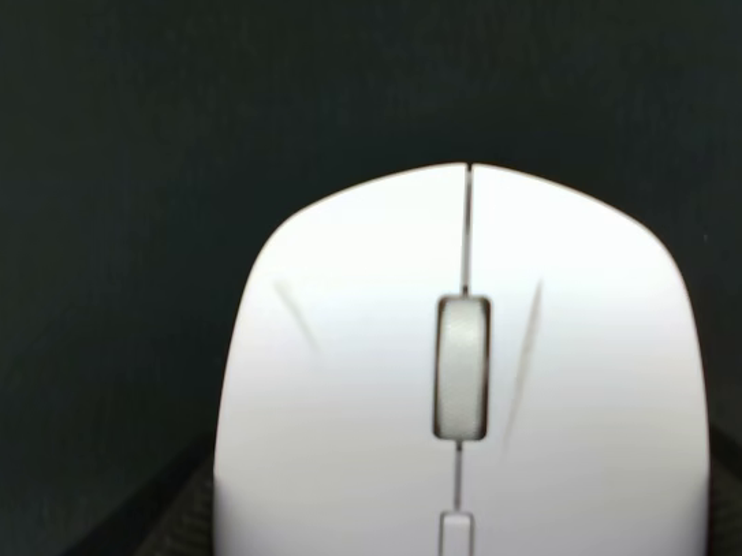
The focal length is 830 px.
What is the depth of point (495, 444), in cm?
8.9
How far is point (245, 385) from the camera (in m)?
0.09
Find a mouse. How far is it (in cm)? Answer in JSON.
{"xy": [463, 388], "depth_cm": 9.0}
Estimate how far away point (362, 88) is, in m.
0.12
